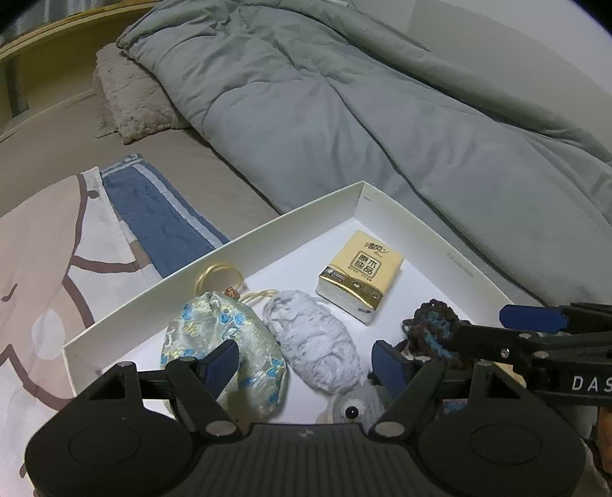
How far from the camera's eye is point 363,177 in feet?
0.972

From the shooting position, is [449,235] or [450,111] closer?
[449,235]

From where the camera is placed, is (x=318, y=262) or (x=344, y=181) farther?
(x=344, y=181)

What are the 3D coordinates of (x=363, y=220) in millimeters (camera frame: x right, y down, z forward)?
(65, -65, 310)

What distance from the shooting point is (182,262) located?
0.259 m

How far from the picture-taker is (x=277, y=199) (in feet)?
1.126

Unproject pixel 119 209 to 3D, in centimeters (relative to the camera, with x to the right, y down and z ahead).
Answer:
(-21.9, -8.1, 27.9)

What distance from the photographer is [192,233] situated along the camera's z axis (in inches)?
11.43

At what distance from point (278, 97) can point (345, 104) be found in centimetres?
9.9

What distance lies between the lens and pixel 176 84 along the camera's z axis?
373mm

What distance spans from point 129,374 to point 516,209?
1.031ft

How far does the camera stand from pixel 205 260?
0.668 feet

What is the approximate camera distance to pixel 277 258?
0.262 metres

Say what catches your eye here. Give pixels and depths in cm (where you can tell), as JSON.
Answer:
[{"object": "grey stuffed toy", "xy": [354, 407], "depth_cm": 14.4}, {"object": "cartoon-print blanket", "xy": [49, 252]}, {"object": "floral drawstring pouch", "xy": [256, 350], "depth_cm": 18.2}, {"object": "rumpled grey duvet", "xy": [344, 99], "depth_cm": 32.0}, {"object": "yellow tissue packet", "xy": [362, 275], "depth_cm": 23.3}, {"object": "shallow white box", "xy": [451, 260], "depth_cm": 25.1}]

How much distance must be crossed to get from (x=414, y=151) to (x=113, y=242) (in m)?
0.334

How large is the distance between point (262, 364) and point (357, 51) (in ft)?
1.965

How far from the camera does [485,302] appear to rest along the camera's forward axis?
0.779 ft

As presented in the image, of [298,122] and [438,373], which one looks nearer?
[438,373]
